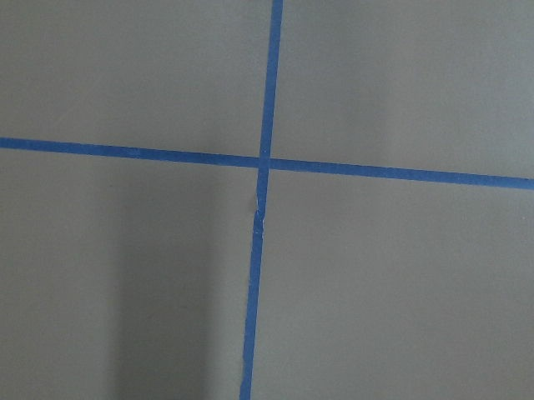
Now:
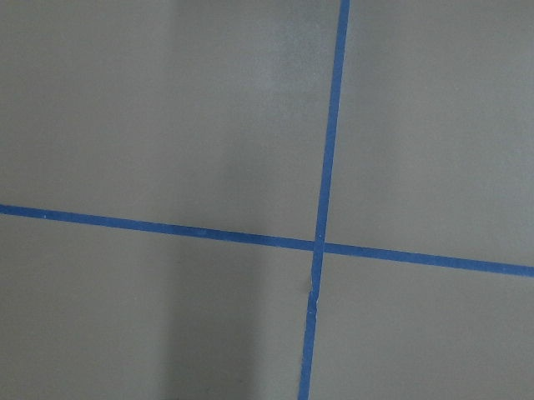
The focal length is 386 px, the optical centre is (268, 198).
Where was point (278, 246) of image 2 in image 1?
[219, 164]
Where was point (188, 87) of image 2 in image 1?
out of view
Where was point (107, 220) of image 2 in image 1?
[27, 142]
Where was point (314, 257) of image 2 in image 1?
[259, 174]
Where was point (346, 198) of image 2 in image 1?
[292, 110]
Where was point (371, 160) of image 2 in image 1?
[319, 67]
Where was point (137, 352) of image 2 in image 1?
[71, 284]
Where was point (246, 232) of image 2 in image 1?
[184, 151]
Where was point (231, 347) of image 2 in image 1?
[173, 272]
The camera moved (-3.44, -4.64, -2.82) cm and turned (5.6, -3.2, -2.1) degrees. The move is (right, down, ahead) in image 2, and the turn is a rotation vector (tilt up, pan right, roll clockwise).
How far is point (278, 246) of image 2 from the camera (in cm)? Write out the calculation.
In image 1: (219, 164)
Lens distortion: small
Corrected for the turn = (219, 164) rotated by (-5.6, 3.2, 2.1) degrees = (242, 201)
Shift in y = 201 - 246 = -45 px
Pixels from centre = 201 - 198 = 3 px
Depth = (focal length * move down - pixels from centre * move ahead) / shift = (386 * (-4.64) - 3 * (-2.82)) / (-45) = (-1791.04 - (-8.46)) / (-45) = -1782.58 / (-45) = 39.6 cm
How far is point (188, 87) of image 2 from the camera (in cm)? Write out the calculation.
In image 1: out of view, so can't triangulate
Estimated depth: about 41.7 cm
